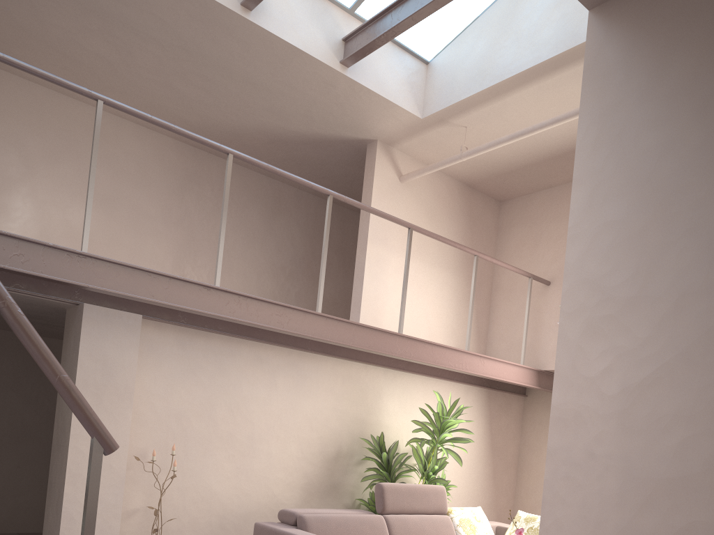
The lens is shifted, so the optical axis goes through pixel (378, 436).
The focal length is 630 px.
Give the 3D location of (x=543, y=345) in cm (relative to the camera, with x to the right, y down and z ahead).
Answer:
(179, -99, 685)

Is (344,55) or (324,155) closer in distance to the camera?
(344,55)

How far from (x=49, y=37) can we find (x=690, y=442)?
6027mm

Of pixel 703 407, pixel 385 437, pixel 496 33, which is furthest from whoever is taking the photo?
pixel 385 437

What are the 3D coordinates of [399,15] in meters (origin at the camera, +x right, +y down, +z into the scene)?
(0.16, -3.10, 4.65)

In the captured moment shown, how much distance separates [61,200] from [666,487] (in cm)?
644

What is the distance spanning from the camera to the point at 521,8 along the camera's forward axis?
497 cm

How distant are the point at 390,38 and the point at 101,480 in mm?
3912

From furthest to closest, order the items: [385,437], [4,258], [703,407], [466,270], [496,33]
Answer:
[466,270] → [385,437] → [496,33] → [4,258] → [703,407]

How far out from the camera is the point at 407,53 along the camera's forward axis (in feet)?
18.4

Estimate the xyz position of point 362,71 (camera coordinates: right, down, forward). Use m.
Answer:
(-0.14, -3.06, 5.30)

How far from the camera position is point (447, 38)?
551 cm

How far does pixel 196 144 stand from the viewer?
22.1 ft

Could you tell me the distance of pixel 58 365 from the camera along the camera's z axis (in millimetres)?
1766

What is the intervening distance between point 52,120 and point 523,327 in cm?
512

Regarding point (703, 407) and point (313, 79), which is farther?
point (313, 79)

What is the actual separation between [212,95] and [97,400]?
3.16 m

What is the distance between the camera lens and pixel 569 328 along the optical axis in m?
1.34

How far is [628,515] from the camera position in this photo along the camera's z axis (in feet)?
3.95

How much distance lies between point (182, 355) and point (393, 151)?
3.14m

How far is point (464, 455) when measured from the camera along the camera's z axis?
7158 mm

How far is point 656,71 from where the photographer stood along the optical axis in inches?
48.7

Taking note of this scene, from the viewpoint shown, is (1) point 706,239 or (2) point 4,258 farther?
(2) point 4,258
